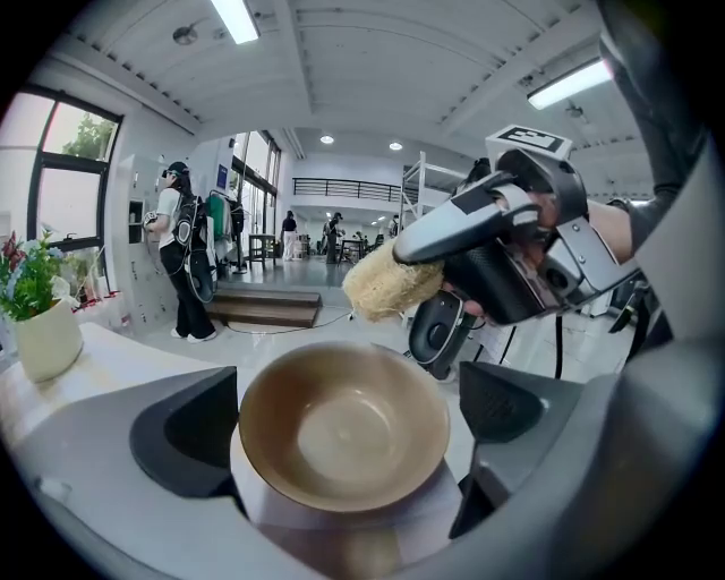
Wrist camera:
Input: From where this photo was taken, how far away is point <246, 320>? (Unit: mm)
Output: 1678 millimeters.
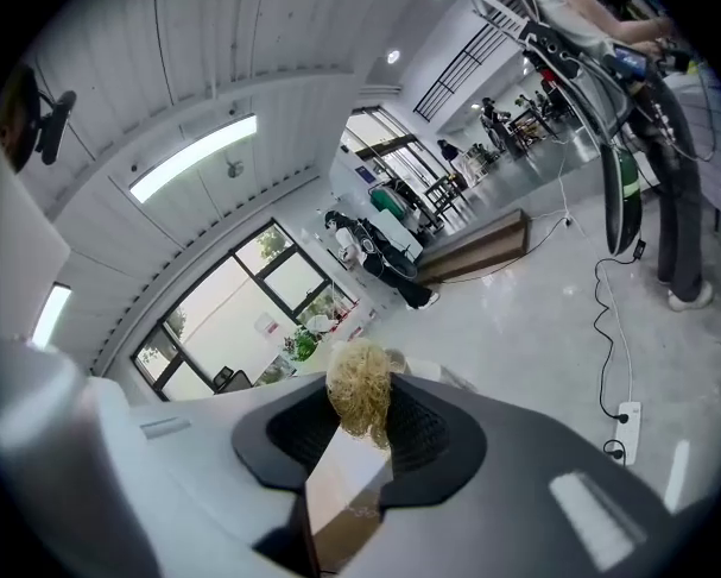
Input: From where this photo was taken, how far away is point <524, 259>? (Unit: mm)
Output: 1241 millimeters.
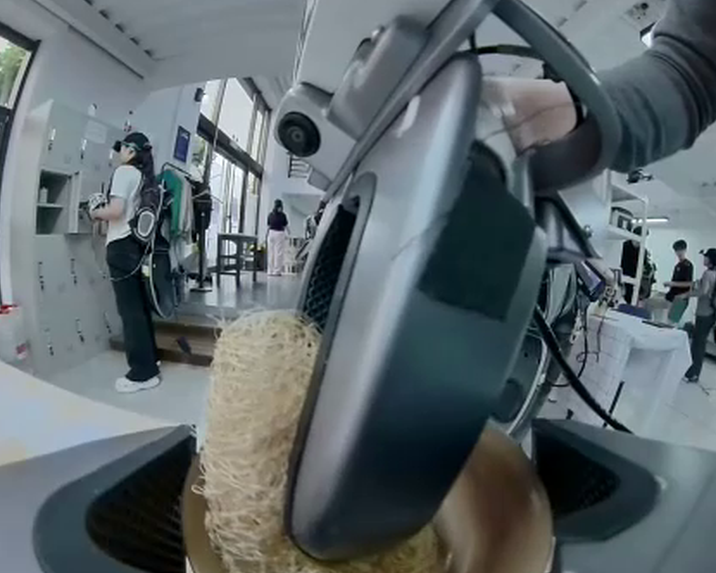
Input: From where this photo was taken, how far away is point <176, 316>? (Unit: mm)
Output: 2121 millimeters.
